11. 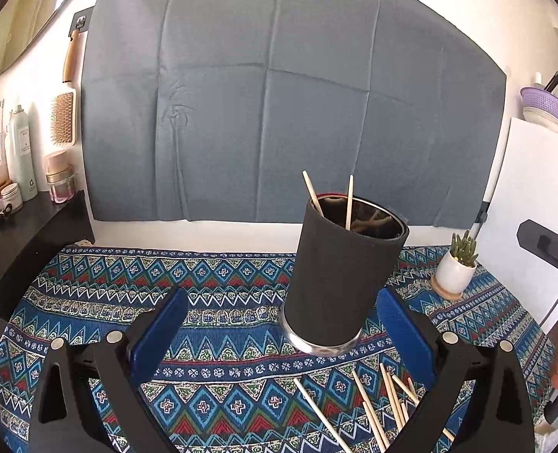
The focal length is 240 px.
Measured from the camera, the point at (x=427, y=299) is 332 mm away.
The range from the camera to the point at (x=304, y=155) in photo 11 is 439 mm.
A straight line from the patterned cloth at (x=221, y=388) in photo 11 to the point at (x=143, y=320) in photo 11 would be 175 mm long.
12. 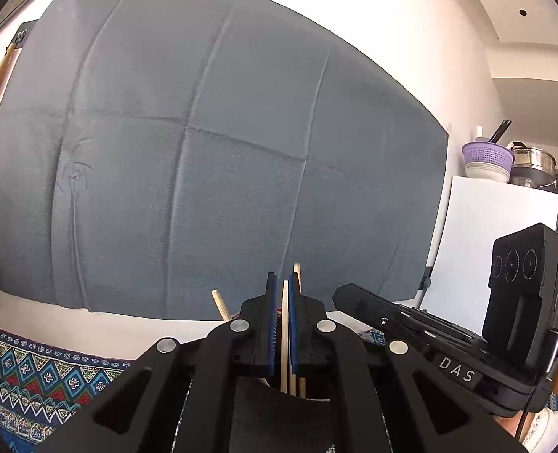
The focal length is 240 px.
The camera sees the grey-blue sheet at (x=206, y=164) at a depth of 320 mm.
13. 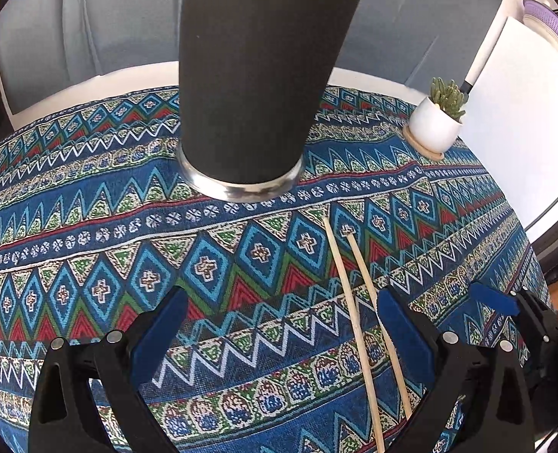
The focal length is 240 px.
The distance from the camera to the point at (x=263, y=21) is 76 mm.
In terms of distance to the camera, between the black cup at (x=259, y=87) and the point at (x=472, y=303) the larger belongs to the point at (x=472, y=303).
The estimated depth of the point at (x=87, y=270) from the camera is 117 mm.
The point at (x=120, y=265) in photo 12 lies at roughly 291 mm from the camera.
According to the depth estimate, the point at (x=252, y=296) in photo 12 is 408 mm from the camera.
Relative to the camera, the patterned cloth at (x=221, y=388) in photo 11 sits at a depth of 193 mm.
